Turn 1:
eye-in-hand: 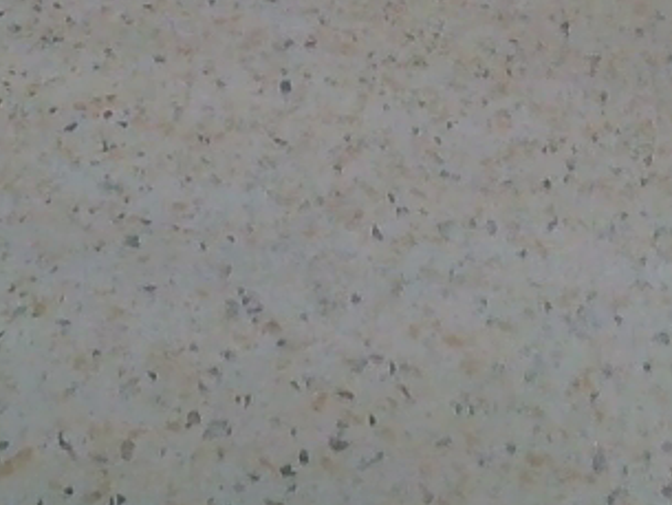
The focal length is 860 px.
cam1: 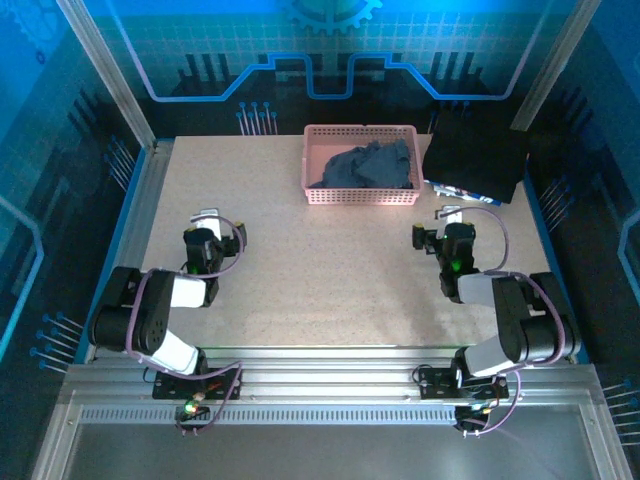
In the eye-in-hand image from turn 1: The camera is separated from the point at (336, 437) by 180 millimeters.
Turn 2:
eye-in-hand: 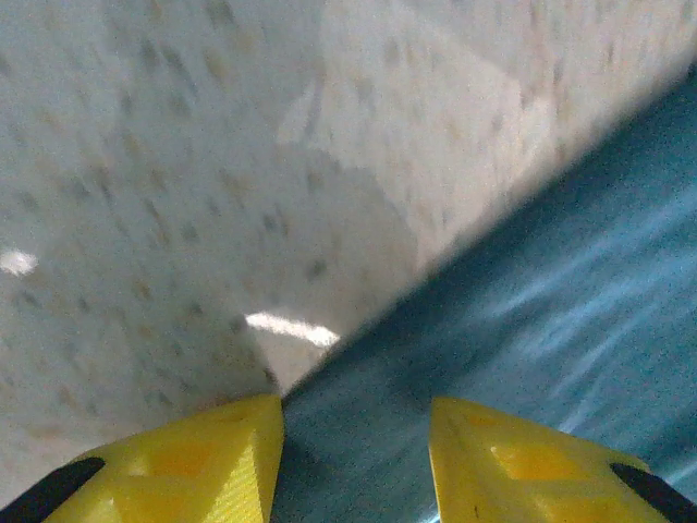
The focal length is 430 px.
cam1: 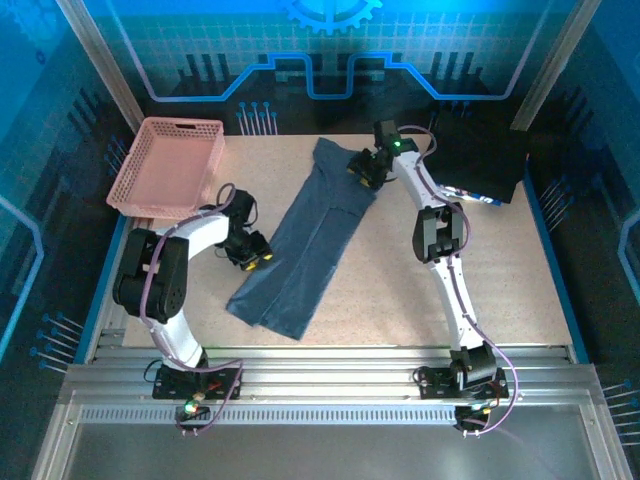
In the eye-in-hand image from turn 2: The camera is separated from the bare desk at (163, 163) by 65 millimeters.
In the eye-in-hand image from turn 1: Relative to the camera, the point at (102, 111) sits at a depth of 230 millimeters.
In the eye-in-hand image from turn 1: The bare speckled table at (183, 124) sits 230 millimeters from the camera.
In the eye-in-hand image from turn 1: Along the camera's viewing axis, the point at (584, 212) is 228 millimeters out.
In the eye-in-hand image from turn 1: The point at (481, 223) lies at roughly 221 millimeters from the camera.
